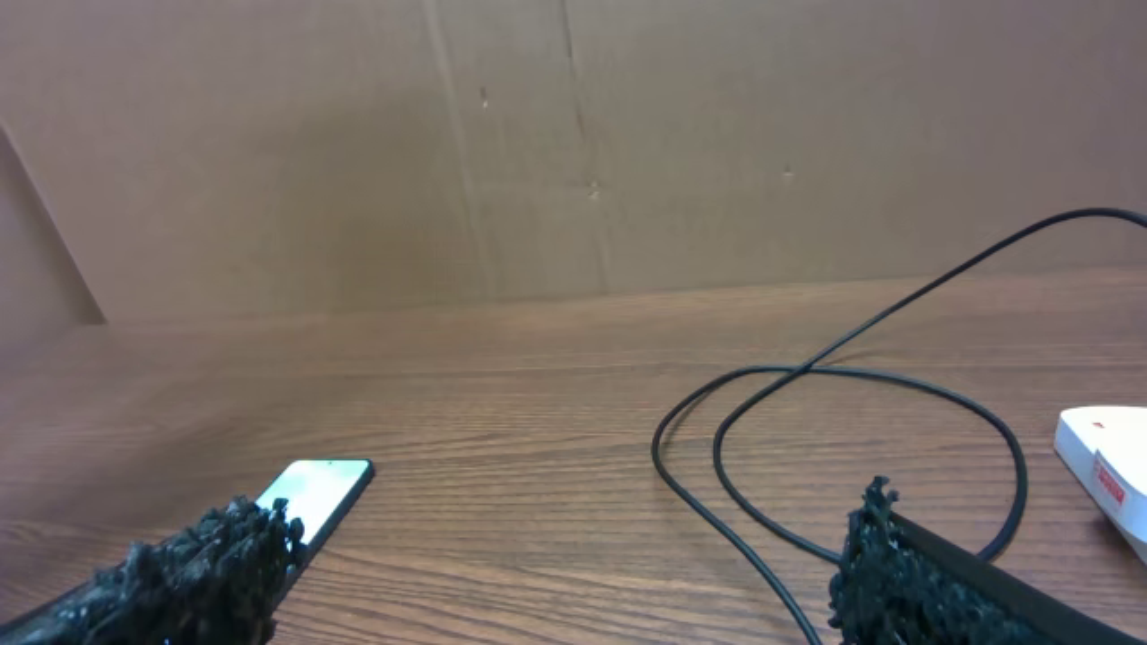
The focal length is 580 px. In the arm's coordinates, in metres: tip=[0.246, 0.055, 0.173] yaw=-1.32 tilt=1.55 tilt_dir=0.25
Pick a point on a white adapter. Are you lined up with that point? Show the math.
White adapter: at (1108, 423)
Going straight down, the gripper lands: below the image
Gap right in the image: about 0.268 m
Gap up in the image: about 0.189 m
Image right, in the arm's axes = (cos(yaw), sin(yaw)) = (cos(-1.32), sin(-1.32)) = (0.248, -0.969)
Image up, in the arm's axes = (-sin(yaw), cos(yaw)) = (0.969, 0.248)
Move = gap right * image right + gap up * image up = 0.268 * (0.248, -0.969) + 0.189 * (0.969, 0.248) = (0.250, -0.213) m
Goal = tip + move = (0.246, 0.055) + (0.250, -0.213) = (0.496, -0.158) m
Length of the move = sqrt(0.250^2 + (-0.213)^2) = 0.328 m
Lined up (within 0.02 m)? 0.328 >= 0.02, so no
